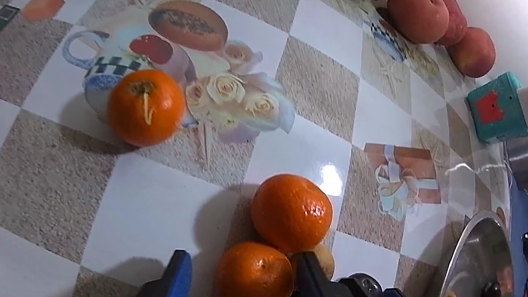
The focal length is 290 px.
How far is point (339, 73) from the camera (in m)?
0.195
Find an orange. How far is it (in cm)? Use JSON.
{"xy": [292, 212], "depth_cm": 12.4}
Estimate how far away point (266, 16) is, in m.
0.182
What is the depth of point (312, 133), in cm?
17.6
